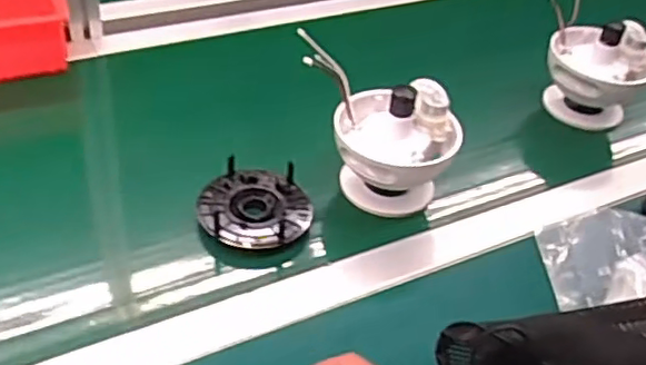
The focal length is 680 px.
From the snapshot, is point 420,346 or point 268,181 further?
point 268,181

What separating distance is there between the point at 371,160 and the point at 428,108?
0.235 ft

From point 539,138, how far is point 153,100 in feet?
1.85

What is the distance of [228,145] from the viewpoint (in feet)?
3.48

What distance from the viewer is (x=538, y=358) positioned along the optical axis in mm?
449

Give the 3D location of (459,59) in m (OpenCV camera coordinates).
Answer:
(0.165, -0.149, 0.828)

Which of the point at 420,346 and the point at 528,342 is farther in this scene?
the point at 420,346

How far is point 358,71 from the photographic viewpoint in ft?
3.02

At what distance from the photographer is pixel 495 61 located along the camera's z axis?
79.5cm

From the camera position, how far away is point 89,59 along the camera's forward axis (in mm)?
812

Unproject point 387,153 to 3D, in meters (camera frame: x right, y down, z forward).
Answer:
(0.057, -0.026, 0.600)

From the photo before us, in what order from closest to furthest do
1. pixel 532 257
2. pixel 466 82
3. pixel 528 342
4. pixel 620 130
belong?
pixel 528 342 → pixel 532 257 → pixel 466 82 → pixel 620 130

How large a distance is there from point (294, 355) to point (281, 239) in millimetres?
122

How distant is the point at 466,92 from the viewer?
825 millimetres

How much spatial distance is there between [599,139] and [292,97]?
444mm

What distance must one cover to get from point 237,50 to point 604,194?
55.8cm

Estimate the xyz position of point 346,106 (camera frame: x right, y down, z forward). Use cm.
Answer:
(2.2, -7.1, 64.0)

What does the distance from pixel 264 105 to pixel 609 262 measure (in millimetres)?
597

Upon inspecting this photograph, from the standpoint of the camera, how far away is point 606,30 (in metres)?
0.72

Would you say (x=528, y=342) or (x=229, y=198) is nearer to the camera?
(x=528, y=342)

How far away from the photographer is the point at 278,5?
0.92m

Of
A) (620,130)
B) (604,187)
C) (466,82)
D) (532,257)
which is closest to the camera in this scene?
(532,257)

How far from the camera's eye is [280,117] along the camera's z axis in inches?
40.94
